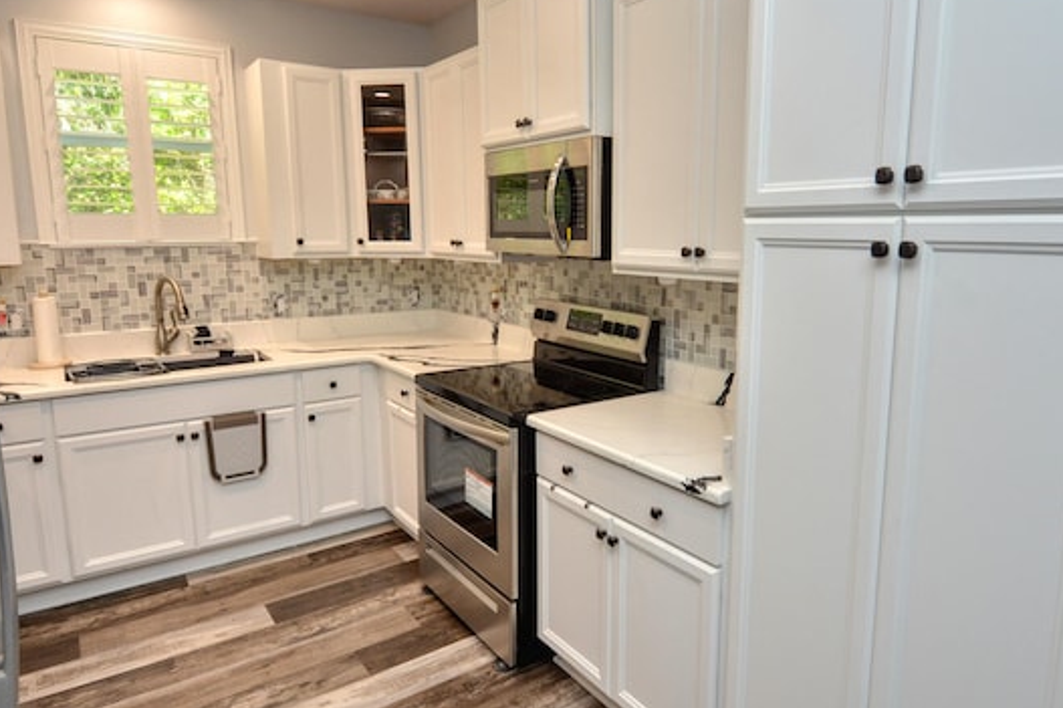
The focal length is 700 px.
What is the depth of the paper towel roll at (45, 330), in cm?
299.2
